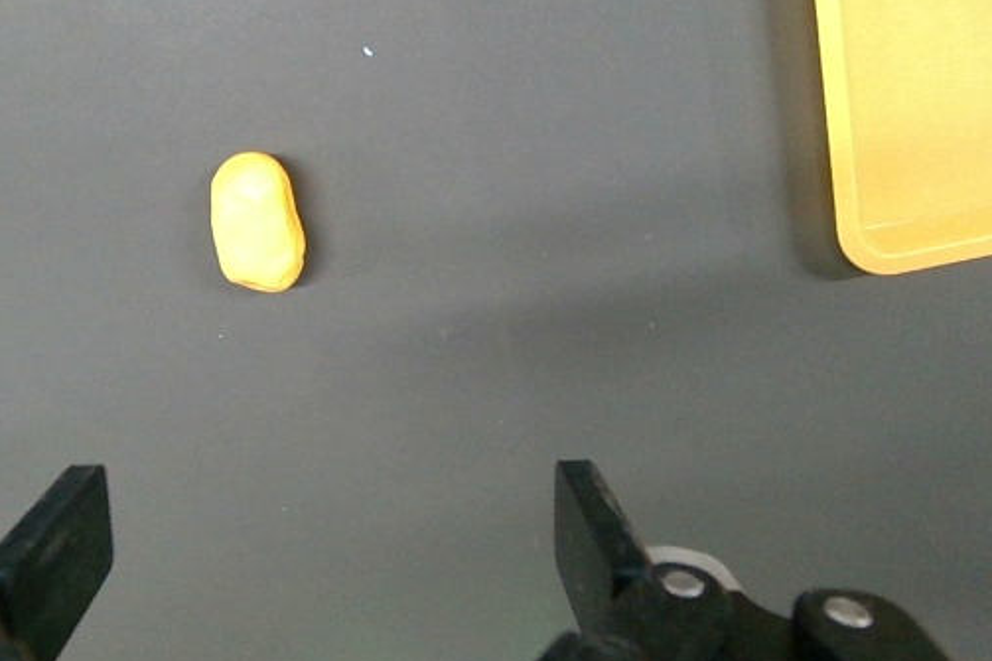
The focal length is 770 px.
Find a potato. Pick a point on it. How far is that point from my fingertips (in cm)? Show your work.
Where the fingertips would meet: pixel (334, 512), depth ≈ 16.4 cm
Potato: pixel (261, 221), depth ≈ 48.2 cm
Forward = object depth - fingertip depth = 48.2 - 16.4 = 31.8 cm
Right of the fingertips ≈ -6.6 cm
Down from the fingertips ≈ -6.3 cm
Straight-line distance = sqrt(forward^2 + right^2 + down^2) = sqrt(31.8^2 + (-6.6)^2 + (-6.3)^2) = 33.1 cm
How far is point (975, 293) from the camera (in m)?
0.531
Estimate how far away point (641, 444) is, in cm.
56.0
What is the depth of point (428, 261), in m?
0.534
